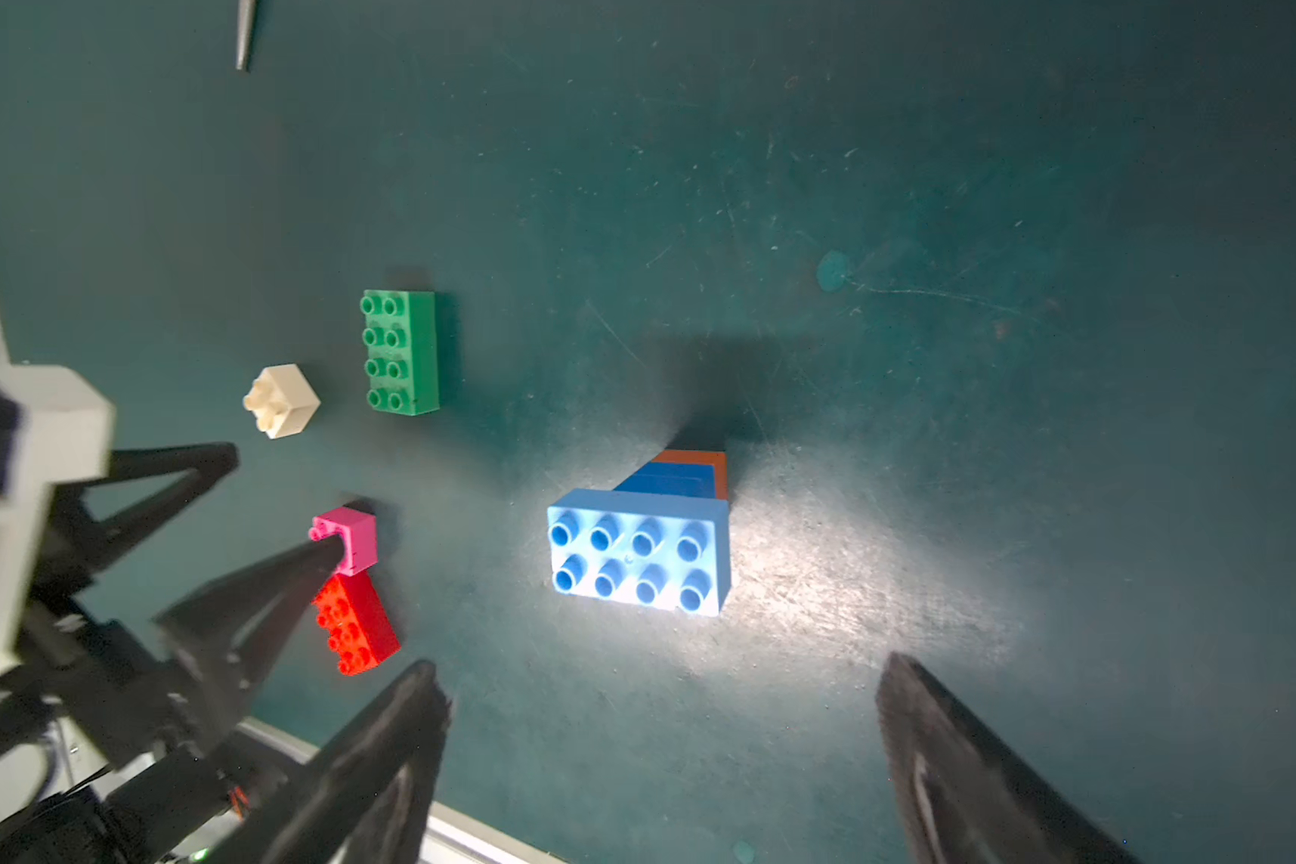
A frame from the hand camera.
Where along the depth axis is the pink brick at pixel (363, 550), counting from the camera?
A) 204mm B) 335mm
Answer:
B) 335mm
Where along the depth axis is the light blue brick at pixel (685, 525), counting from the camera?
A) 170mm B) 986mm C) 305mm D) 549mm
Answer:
A) 170mm
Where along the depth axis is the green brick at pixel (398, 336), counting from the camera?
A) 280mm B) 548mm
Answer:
A) 280mm
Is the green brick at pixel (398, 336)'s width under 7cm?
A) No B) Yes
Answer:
B) Yes
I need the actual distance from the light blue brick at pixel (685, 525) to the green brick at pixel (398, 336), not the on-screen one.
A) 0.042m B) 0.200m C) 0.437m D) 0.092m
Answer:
B) 0.200m
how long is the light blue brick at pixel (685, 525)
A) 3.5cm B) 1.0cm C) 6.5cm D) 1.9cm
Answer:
C) 6.5cm
